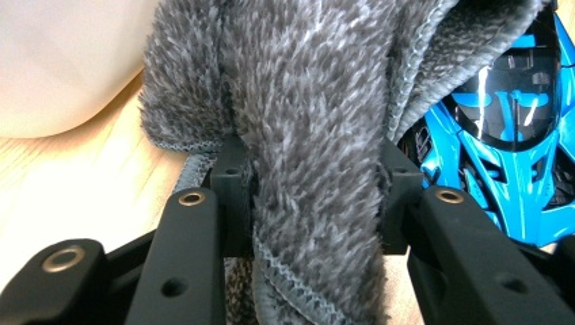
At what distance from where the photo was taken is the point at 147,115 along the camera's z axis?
95 millimetres

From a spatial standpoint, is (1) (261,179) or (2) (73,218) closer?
(1) (261,179)

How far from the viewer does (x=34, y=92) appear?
102 mm

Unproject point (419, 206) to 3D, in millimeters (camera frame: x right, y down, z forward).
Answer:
(32, 11, 72)

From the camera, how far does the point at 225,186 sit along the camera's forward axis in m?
0.073

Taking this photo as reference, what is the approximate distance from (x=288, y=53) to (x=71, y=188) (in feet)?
0.319

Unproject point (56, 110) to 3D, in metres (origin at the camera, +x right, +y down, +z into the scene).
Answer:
(-0.086, -0.020, 0.109)

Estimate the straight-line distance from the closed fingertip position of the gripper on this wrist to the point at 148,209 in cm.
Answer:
6.0

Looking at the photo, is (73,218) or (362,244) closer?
(362,244)

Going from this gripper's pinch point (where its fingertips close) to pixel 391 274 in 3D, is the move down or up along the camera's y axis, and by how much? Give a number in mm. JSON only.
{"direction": "down", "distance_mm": 44}

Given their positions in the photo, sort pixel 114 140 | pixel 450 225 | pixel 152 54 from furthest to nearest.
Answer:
pixel 114 140
pixel 152 54
pixel 450 225

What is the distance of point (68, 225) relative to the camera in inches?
4.13

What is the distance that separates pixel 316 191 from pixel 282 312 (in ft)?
0.101

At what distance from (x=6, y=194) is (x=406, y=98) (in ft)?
0.473

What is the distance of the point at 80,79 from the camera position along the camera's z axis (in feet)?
0.353

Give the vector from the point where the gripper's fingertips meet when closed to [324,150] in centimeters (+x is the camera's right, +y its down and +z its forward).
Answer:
(0.4, 0.2, -3.9)

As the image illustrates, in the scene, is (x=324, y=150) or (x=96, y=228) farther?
(x=96, y=228)

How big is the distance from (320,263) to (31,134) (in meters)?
0.120

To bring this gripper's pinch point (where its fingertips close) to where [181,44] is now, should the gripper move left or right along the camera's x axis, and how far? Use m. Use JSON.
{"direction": "left", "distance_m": 0.034}

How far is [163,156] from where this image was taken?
114 millimetres

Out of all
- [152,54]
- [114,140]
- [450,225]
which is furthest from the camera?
[114,140]

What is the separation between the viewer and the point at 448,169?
0.105 metres

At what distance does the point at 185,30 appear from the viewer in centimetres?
8.0

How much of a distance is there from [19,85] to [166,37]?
2.32 inches

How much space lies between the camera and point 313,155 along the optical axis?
0.226ft

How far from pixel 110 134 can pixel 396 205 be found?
109 mm

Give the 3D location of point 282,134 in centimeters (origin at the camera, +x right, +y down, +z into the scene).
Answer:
(-0.1, -0.7, 7.0)
